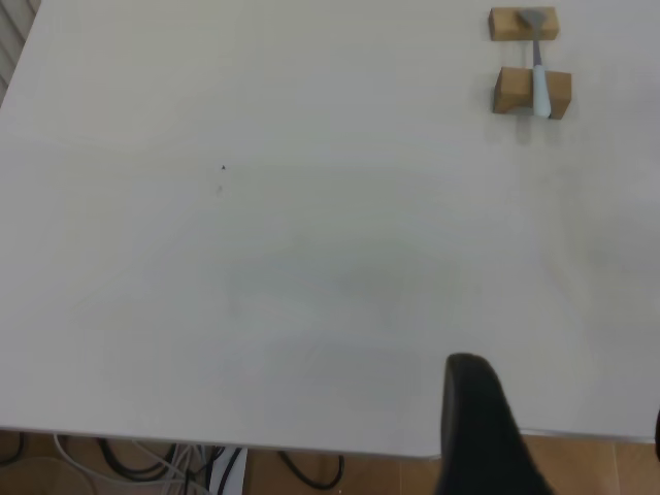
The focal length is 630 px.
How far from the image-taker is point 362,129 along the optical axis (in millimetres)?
574

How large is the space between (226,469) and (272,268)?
1.074 meters

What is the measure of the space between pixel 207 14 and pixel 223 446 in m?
0.424

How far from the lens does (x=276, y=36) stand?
24.66 inches

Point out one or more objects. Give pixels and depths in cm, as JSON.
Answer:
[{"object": "spoon", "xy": [538, 84], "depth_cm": 54.5}]

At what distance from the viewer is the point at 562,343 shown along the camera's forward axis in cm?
48.2

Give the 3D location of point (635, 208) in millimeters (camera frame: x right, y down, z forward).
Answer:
(249, -39, 532)

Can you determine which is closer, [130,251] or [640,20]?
[130,251]

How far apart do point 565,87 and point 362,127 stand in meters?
0.178

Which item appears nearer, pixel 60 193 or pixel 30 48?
pixel 60 193

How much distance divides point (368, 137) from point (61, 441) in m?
1.310

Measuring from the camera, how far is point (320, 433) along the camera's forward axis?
0.456 metres

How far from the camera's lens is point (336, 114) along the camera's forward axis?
582mm

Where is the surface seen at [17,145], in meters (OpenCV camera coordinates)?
(-0.288, -0.098, 0.574)

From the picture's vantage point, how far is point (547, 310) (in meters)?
0.494

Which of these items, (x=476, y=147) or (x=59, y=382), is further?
(x=476, y=147)

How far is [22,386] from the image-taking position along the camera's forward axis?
18.76 inches

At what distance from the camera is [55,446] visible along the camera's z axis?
1.523 metres
